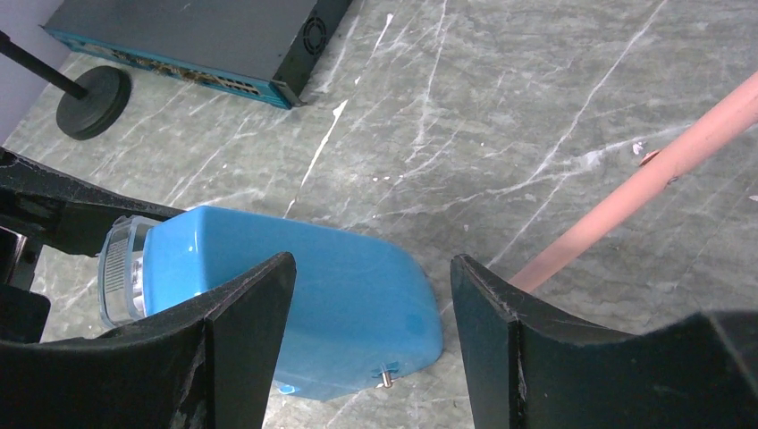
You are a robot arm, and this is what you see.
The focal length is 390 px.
> how far sideways is the pink tripod leg from the tool tip
In mm, please.
131 mm right or so.
> Please estimate how far the pink tripod leg lies ahead of the gripper tips along its pointing axis. In mm, please.
About 35 mm.
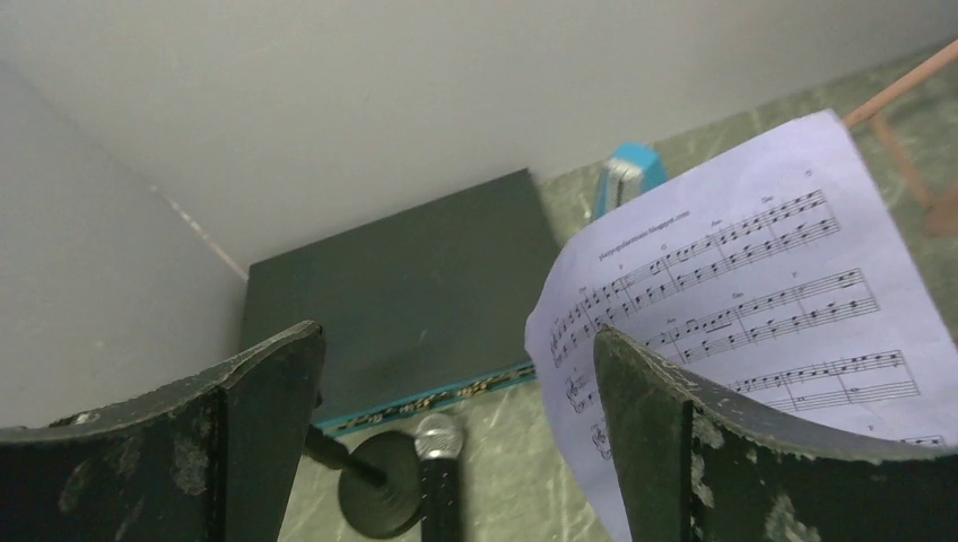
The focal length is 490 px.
> how far sideways is the black microphone at (441, 439) from the tool tip
In mm, please.
32 mm left or so.
> Please estimate how far the black microphone at (441, 439) lies ahead of the gripper tips along its pointing axis. In mm, please.
About 102 mm.
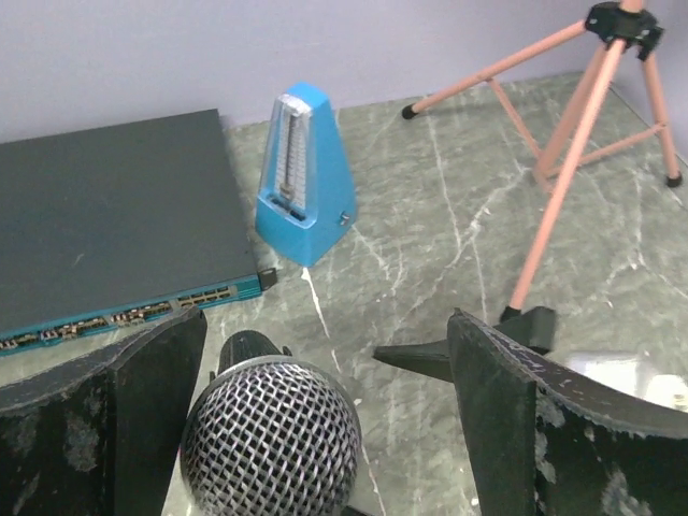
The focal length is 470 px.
> how far sideways is the microphone from the tool tip
In mm, please.
11 mm left or so.
> Please estimate how far the blue metronome lies ahead of the gripper tips along its pointing axis. In mm, please.
About 293 mm.
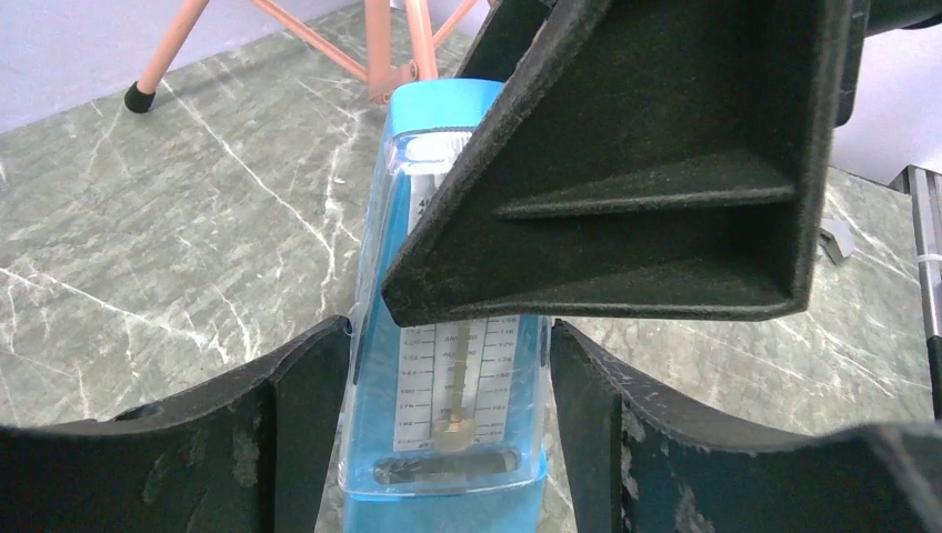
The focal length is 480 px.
> how far sideways is the pink tripod leg at (139, 97) from the tool tip
In mm, please.
291 mm left or so.
> Please estimate how far the pink tripod leg at (139, 97) lies ahead of the gripper tips along its pointing axis. In mm, please.
About 302 mm.
